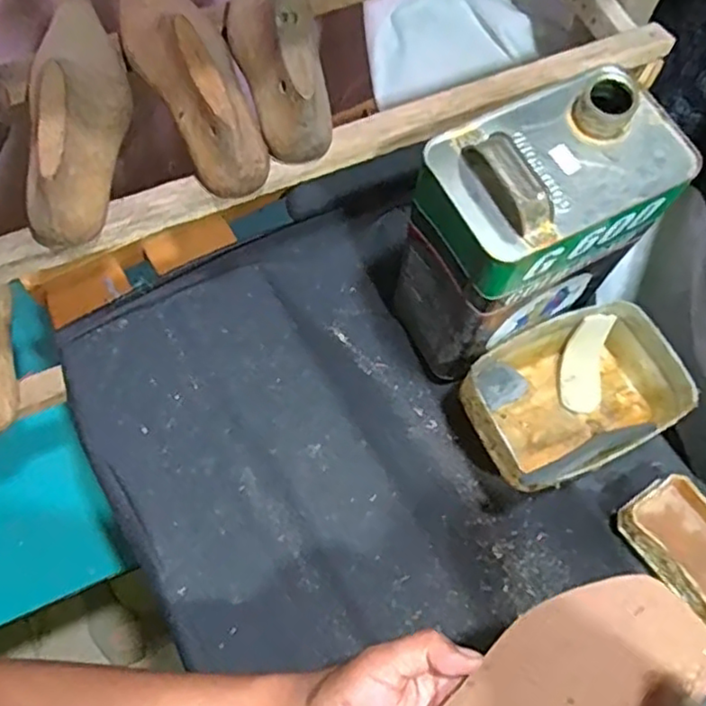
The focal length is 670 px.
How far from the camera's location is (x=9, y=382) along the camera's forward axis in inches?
24.07

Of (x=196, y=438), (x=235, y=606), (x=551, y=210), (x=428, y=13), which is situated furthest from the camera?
(x=428, y=13)

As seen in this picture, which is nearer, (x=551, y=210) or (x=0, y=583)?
(x=551, y=210)

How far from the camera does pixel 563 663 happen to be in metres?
0.385

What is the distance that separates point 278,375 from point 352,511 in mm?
144

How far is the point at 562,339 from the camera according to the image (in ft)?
2.101

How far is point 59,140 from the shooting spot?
16.78 inches

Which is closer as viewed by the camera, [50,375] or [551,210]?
[551,210]

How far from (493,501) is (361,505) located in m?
0.131

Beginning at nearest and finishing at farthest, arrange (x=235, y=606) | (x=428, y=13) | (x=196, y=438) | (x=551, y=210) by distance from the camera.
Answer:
(x=551, y=210) → (x=235, y=606) → (x=196, y=438) → (x=428, y=13)

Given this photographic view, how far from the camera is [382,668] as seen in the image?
39.1 centimetres

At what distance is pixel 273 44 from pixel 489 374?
0.335 meters

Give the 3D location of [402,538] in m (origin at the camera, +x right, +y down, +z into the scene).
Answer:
(0.043, 0.160, 0.577)

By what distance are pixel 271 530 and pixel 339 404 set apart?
13.0cm

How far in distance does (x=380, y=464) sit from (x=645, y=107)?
35.4 centimetres

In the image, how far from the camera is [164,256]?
0.680m

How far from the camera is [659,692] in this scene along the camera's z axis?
1.212ft

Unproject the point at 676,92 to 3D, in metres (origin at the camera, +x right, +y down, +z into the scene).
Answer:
(0.322, -0.260, 0.670)

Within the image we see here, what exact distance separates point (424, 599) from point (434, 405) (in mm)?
188

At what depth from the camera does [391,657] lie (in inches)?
15.45

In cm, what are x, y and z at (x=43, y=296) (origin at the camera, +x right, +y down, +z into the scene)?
(-31.2, -5.7, 66.1)

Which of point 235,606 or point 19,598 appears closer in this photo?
point 235,606

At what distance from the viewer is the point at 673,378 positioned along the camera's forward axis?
0.597 m
